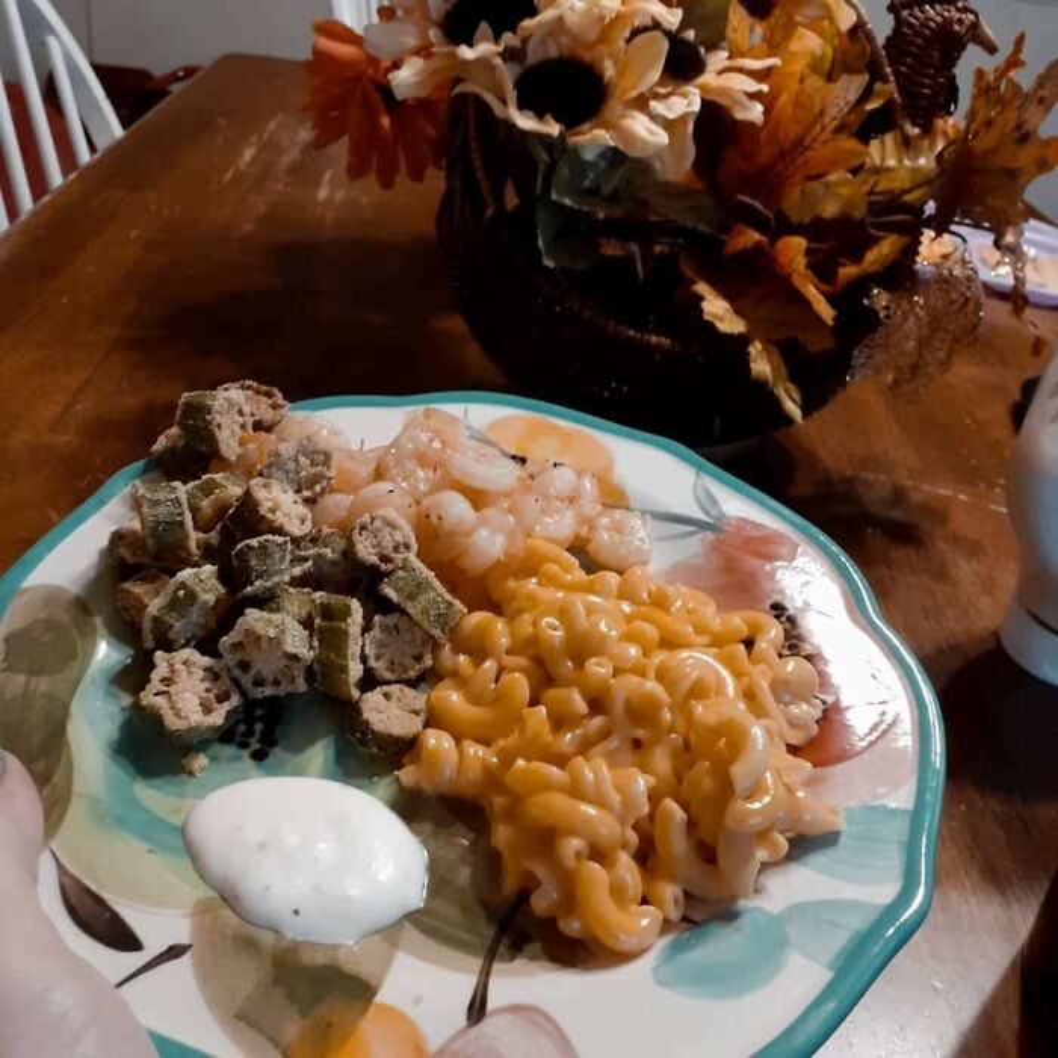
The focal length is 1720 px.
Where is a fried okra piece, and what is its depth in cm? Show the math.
Location: (339, 646)
Endpoints: (336, 596), (342, 700)
Apparent size = √((342 − 336)² + (700 − 596)²) = 104 px
Physical size ≈ 2.8 cm
Depth = focal length × physical size ÷ apparent size = 1720 × 2.8 ÷ 104 = 46.3 cm
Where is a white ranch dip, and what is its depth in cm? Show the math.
Location: (307, 859)
Endpoints: (183, 829), (425, 886)
Apparent size = √((425 − 183)² + (886 − 829)²) = 249 px
Physical size ≈ 6.1 cm
Depth = focal length × physical size ÷ apparent size = 1720 × 6.1 ÷ 249 = 42.1 cm
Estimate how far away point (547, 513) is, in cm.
51.6
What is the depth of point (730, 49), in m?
0.538
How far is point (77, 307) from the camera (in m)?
0.677
